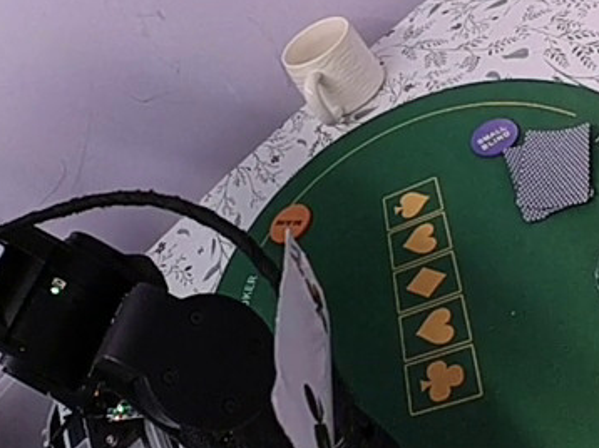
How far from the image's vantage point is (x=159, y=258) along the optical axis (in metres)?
0.704

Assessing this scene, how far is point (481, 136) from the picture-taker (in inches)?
20.34

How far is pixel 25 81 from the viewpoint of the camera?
63.2 centimetres

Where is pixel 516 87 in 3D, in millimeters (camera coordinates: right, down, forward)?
(217, -138, 534)

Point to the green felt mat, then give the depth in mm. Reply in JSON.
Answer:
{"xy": [578, 381], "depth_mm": 336}

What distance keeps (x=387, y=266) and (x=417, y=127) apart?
0.172 meters

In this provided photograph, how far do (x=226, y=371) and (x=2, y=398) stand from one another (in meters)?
0.674

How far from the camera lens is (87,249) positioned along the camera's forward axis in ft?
0.949

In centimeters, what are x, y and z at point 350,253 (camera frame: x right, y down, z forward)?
(4.7, 2.7, 52.6)

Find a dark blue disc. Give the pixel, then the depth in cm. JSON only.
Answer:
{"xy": [496, 136], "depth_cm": 50.5}

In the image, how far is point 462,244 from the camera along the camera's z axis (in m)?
0.459

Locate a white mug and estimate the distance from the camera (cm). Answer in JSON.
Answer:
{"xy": [332, 69], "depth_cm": 62.1}

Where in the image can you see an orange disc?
(290,224)

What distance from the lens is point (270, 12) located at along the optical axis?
727mm

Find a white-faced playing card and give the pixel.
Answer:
[305, 373]

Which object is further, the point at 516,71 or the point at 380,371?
the point at 516,71

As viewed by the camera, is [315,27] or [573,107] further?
[315,27]

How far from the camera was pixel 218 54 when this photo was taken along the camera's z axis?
2.379 ft

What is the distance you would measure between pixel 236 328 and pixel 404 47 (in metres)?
0.554

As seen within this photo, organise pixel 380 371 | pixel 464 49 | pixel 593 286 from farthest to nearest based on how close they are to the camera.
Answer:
1. pixel 464 49
2. pixel 380 371
3. pixel 593 286

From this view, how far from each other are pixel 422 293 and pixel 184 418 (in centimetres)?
28.4

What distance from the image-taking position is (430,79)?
0.621 m
